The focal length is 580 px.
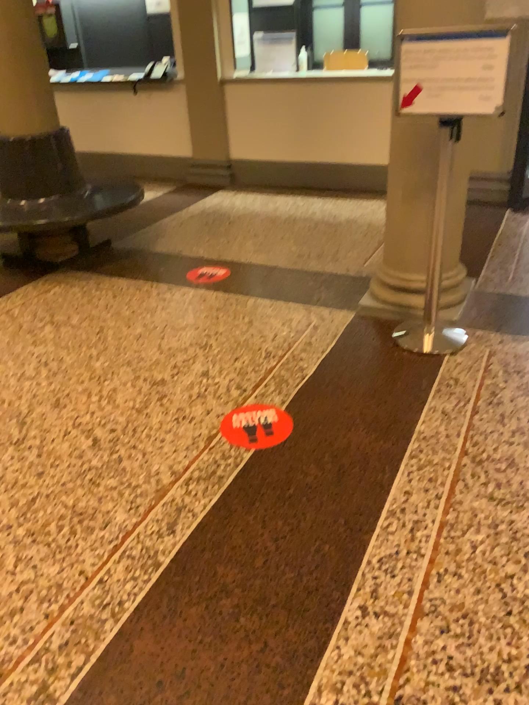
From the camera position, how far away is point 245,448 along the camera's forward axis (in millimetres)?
2277

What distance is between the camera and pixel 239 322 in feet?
10.7

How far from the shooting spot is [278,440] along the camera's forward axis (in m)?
2.32

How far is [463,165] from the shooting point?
2.87 metres

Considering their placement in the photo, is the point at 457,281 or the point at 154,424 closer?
the point at 154,424

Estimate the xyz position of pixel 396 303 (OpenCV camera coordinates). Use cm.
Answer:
(71, -22, 310)

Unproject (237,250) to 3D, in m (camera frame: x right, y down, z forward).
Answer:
(-0.20, -0.70, 4.34)

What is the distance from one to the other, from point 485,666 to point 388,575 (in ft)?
1.12

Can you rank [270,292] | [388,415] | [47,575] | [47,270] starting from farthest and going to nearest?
[47,270]
[270,292]
[388,415]
[47,575]

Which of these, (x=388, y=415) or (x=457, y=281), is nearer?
(x=388, y=415)

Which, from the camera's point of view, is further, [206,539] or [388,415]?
[388,415]

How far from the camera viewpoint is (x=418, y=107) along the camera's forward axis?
240 centimetres

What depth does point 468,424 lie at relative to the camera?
2.32 m

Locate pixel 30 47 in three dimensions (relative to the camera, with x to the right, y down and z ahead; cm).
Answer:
(-148, -189, 371)

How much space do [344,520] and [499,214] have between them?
3.56 m

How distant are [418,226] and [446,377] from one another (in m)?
0.81

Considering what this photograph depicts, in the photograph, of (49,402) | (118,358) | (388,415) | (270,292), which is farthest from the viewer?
(270,292)

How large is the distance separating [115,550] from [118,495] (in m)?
0.25

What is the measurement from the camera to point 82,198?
13.3 ft

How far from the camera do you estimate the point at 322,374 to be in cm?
273

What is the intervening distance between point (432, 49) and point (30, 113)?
2.69 meters

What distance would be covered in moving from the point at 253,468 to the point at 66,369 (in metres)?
1.23

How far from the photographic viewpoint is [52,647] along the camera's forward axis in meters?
1.57
